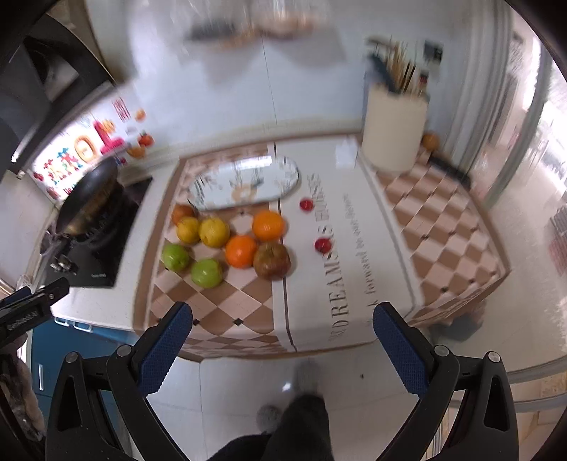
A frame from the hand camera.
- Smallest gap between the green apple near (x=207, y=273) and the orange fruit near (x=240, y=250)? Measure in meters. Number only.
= 0.016
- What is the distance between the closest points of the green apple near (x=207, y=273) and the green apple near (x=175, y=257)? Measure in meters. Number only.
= 0.033
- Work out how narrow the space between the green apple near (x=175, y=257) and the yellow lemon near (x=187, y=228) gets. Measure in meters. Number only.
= 0.019
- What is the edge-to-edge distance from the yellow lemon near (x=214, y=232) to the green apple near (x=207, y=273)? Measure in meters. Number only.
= 0.039
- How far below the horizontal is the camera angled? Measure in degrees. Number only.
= 54
